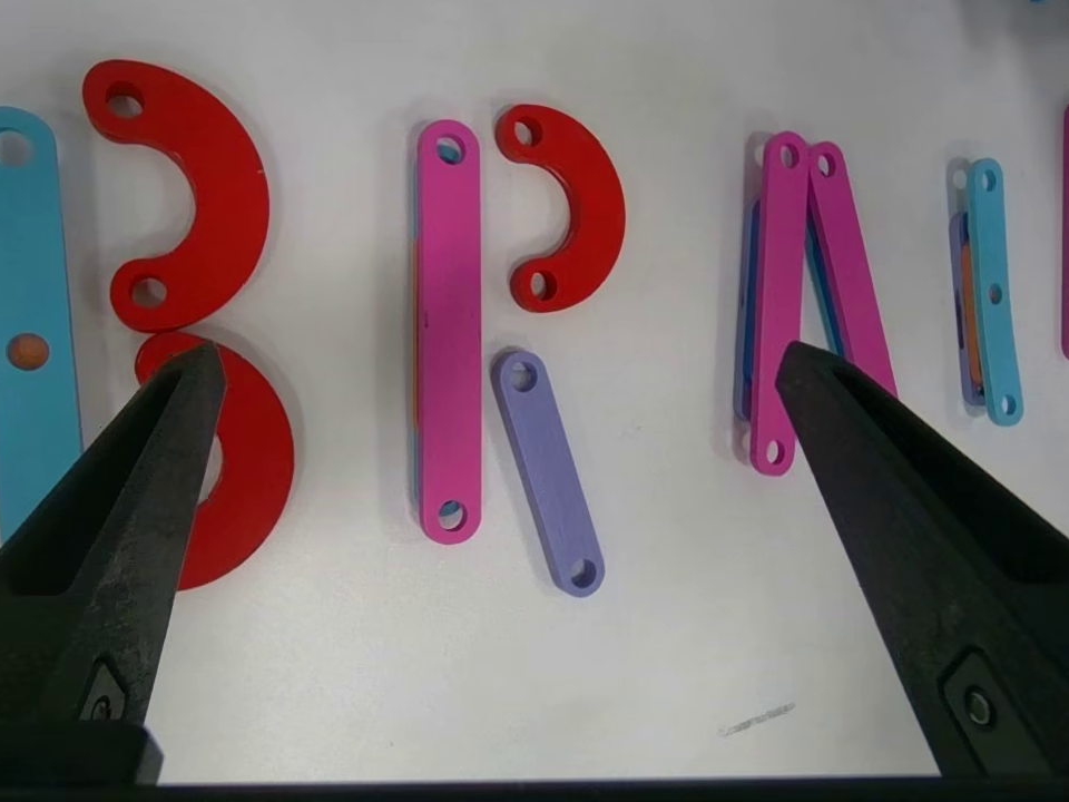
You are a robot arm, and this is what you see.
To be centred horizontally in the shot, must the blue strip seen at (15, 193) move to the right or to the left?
right
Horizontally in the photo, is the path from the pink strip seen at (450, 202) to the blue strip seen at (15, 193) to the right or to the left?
left
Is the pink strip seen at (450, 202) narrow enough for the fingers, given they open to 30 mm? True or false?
true
